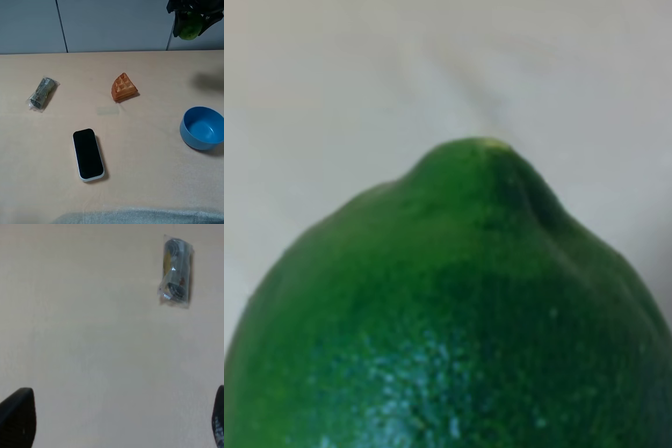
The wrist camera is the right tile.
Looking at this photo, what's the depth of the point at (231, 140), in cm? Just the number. 28.8
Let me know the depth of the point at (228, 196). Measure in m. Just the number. 0.291
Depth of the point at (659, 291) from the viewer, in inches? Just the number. 12.1
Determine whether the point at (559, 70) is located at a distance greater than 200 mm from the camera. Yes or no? yes
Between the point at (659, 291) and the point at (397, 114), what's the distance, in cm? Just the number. 13.3
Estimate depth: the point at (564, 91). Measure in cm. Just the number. 29.3
